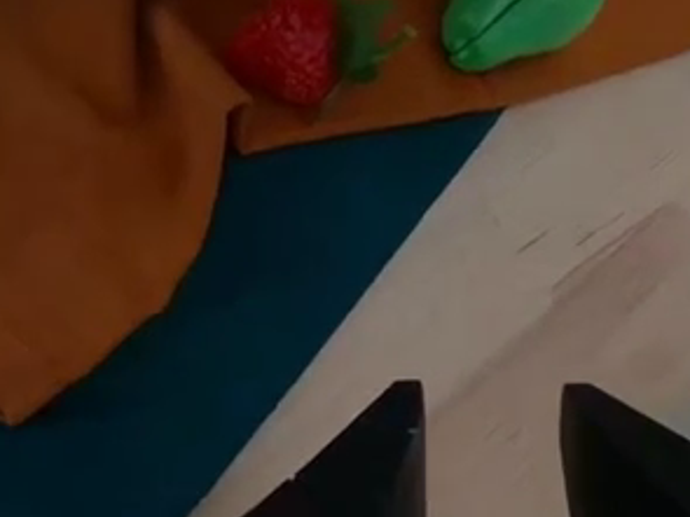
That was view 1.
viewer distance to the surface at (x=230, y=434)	0.20 m.
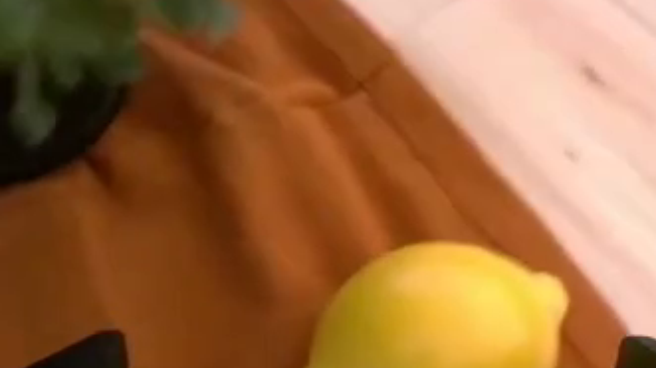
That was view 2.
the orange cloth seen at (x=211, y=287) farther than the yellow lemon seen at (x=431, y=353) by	0.03 m.
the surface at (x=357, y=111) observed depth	0.18 m.
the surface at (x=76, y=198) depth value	0.15 m.
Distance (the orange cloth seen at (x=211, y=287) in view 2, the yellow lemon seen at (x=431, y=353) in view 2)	0.06 m.
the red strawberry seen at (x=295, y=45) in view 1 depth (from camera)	0.21 m.
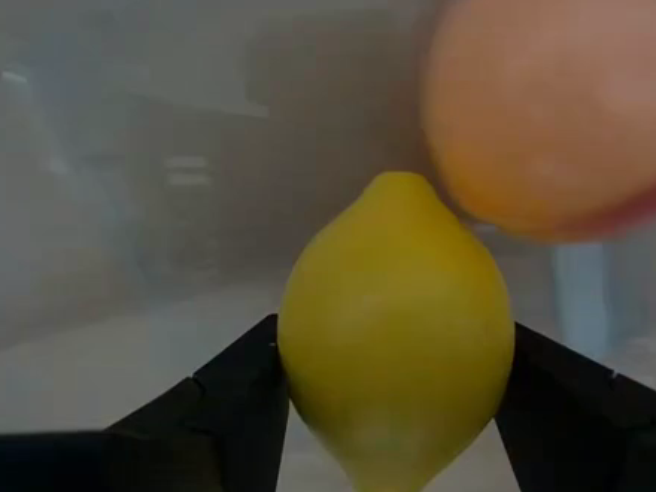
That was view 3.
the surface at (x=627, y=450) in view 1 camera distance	0.08 m.
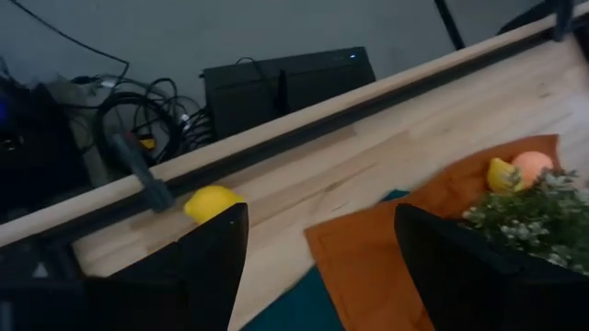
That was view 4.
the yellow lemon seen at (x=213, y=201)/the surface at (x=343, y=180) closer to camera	The yellow lemon seen at (x=213, y=201).
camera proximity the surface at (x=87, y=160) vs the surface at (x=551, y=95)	The surface at (x=551, y=95).
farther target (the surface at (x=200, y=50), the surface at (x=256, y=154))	The surface at (x=200, y=50).
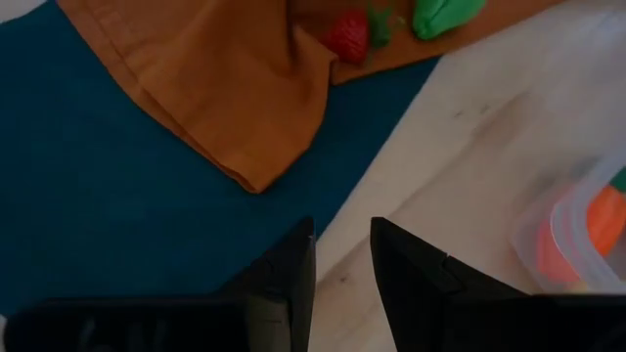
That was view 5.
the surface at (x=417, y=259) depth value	0.07 m.
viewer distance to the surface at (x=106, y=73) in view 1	0.21 m.
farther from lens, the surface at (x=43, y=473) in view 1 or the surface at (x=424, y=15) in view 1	The surface at (x=424, y=15) in view 1.
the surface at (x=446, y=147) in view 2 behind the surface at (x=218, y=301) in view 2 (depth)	0.03 m.
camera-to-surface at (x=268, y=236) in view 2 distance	0.15 m.
